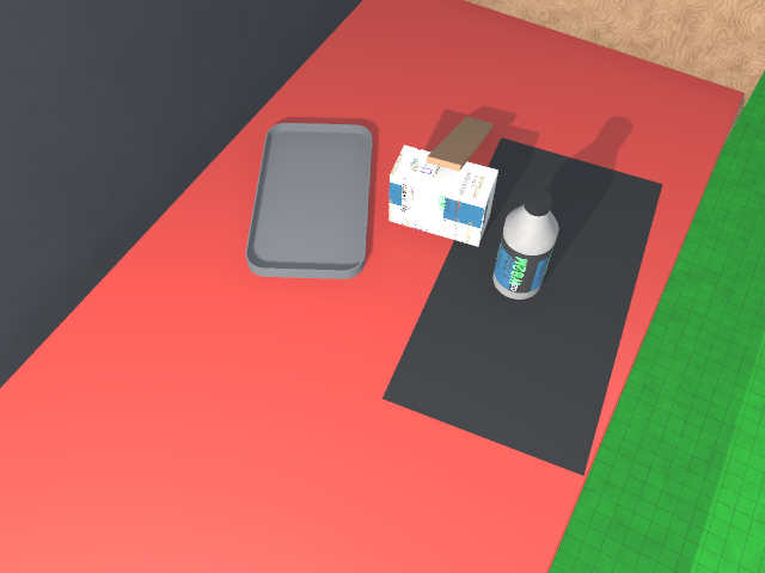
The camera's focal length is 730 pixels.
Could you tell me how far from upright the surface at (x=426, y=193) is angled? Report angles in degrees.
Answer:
0
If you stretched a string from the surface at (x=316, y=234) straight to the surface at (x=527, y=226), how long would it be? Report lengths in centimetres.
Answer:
30.3
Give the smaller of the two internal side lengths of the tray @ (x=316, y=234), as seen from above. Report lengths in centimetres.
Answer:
15.4
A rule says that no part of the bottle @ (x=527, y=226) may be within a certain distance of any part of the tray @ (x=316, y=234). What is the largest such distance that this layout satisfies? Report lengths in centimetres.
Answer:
17.0
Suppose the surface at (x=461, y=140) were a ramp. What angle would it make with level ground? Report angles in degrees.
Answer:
29
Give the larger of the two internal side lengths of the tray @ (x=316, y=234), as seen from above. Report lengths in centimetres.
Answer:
26.6
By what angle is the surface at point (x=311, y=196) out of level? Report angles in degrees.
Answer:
0
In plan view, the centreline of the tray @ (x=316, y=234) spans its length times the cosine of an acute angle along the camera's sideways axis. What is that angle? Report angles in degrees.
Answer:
88
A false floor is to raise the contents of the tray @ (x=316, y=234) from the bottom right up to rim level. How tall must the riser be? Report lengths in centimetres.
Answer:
1.6
